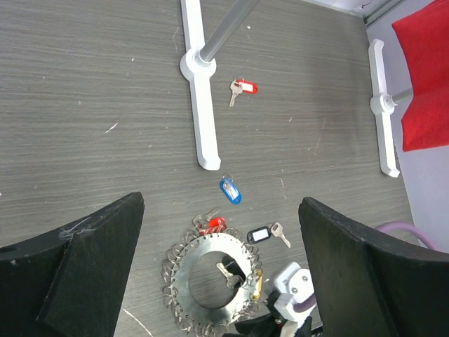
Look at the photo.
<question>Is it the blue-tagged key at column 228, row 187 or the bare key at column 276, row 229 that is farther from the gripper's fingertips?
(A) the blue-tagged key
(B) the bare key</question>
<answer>B</answer>
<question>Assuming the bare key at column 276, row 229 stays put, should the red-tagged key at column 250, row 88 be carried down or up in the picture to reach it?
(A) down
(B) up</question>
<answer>A</answer>
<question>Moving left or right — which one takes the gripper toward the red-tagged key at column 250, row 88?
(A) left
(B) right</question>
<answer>B</answer>
